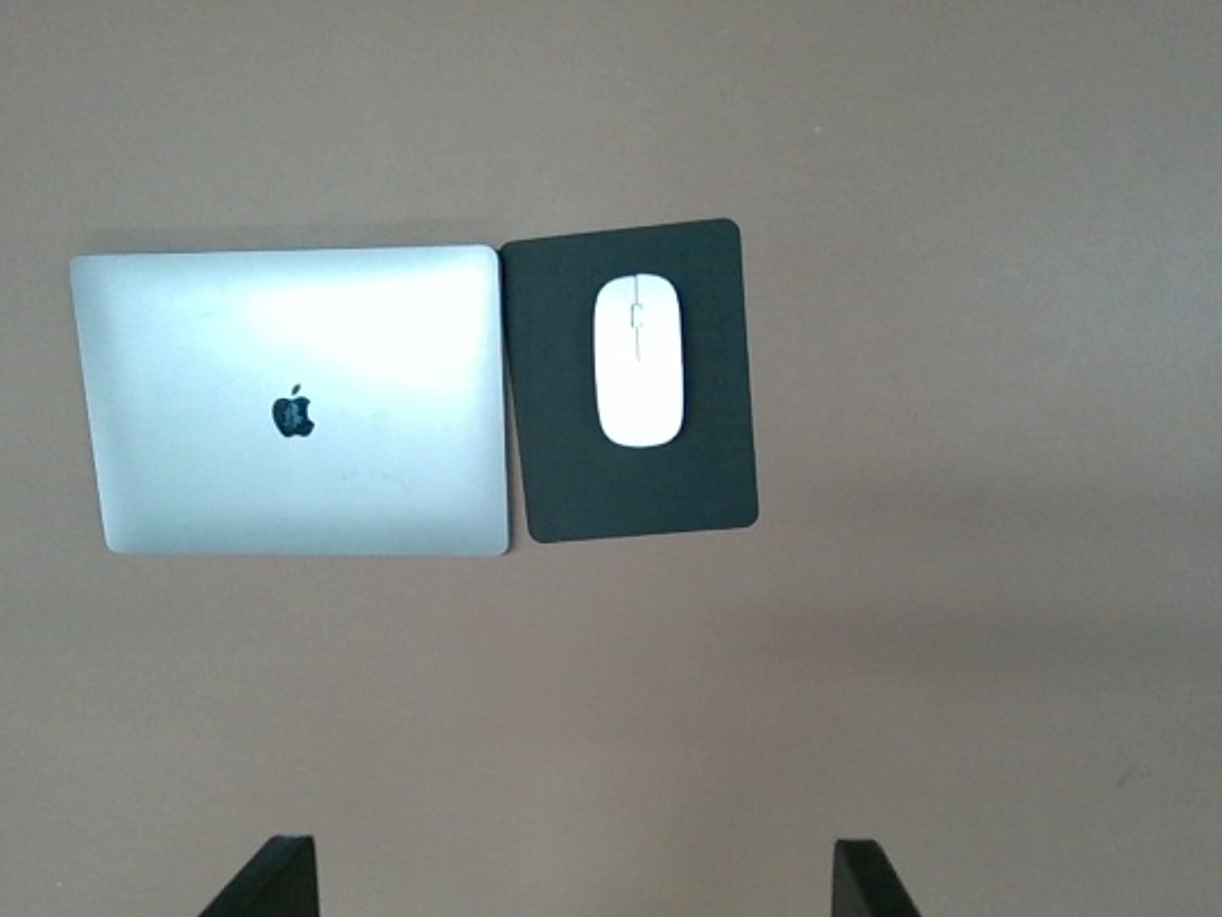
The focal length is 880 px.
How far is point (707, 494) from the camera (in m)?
0.617
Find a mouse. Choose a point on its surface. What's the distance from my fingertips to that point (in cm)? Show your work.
Where the fingertips would meet: at (574, 885), depth ≈ 16.4 cm
Mouse: at (634, 315), depth ≈ 58.5 cm
Ahead = object depth − fingertip depth = 58.5 − 16.4 = 42.1 cm
Right of the fingertips ≈ 1.4 cm
Down from the fingertips ≈ -22.0 cm
Distance = √(ahead² + right² + down²) = √(42.1² + 1.4² + (-22.0)²) = 47.5 cm
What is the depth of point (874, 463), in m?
0.606
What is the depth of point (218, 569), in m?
0.650
